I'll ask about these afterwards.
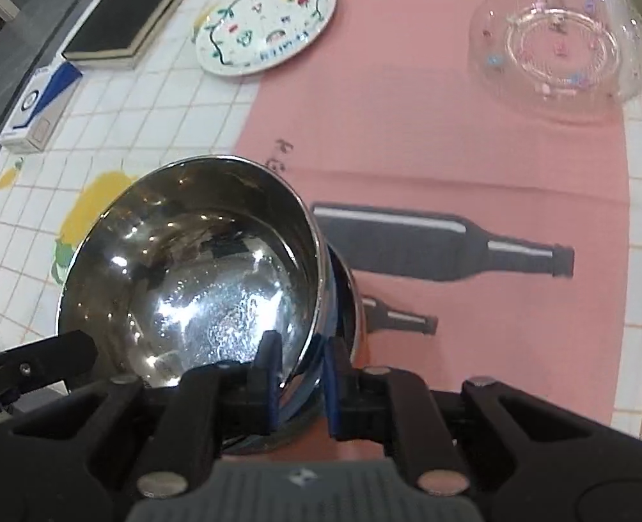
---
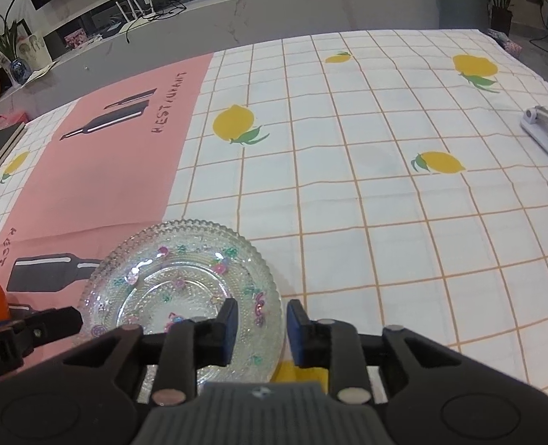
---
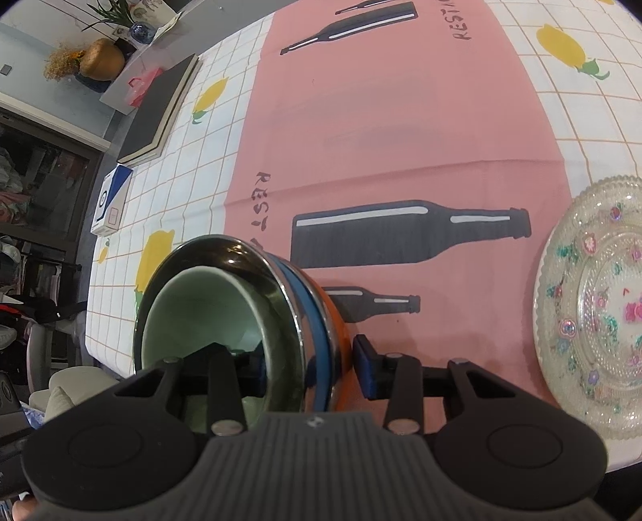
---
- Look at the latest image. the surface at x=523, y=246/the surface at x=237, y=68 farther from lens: surface at x=237, y=68
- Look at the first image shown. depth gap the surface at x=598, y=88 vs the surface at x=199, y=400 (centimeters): 21.2
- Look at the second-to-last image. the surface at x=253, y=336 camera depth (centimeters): 16.4
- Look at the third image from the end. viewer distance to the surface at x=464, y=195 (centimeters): 30.4
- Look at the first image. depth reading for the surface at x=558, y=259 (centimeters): 26.7
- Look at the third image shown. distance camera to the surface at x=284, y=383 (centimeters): 10.6
